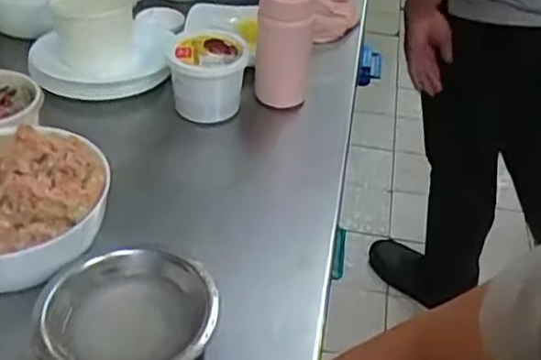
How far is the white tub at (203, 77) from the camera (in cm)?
89.4
